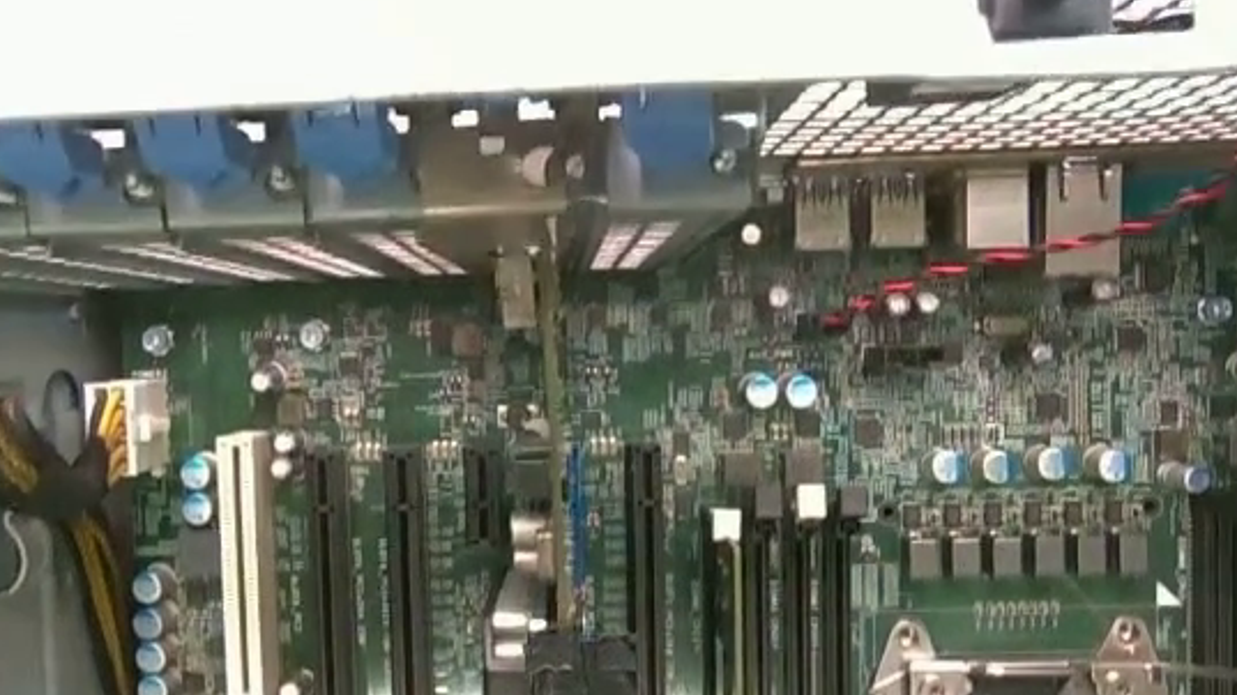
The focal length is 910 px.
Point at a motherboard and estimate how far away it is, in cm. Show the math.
Pixel: (871, 489)
Endpoints: (179, 465), (1191, 529)
Size in pixels = sqrt((1191 - 179)^2 + (529 - 465)^2) = 1014 px
Actual size ≈ 25.7 cm
Depth = focal length * actual size / size in pixels = 910 * 25.7 / 1014 = 23.1 cm
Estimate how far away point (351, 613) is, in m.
0.235
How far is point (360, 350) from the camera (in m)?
0.234
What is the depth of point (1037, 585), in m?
0.229
